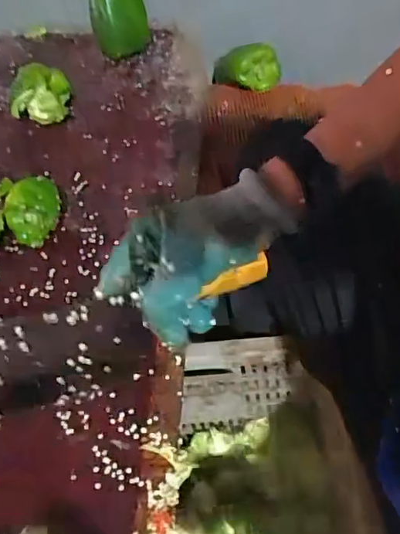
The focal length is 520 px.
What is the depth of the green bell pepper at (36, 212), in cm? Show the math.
Opposite edges: (32, 176), (32, 248)
Real size ≈ 7.8 cm
Apparent size = 248 − 176 = 72 px
Distance = focal length × real size ÷ apparent size = 520 × 7.8 ÷ 72 = 56.3 cm
